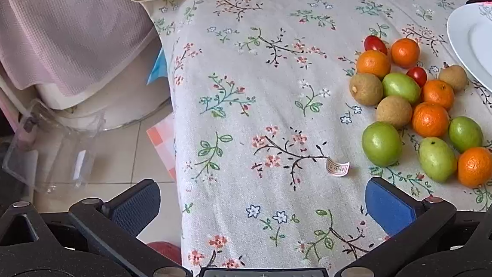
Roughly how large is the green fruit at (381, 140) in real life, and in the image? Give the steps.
Real size ≈ 3.1 cm
Edge pixels: (381, 122), (381, 166)
Apparent size = 166 − 122 = 44 px
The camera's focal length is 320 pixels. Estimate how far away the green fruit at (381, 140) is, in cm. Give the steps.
Depth = focal length × real size ÷ apparent size = 320 × 3.1 ÷ 44 = 22.5 cm
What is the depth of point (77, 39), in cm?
46.7
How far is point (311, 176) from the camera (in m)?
0.22
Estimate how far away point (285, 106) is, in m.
0.26
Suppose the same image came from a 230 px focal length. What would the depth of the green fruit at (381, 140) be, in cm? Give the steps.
Depth = focal length × real size ÷ apparent size = 230 × 3.1 ÷ 44 = 16.2 cm
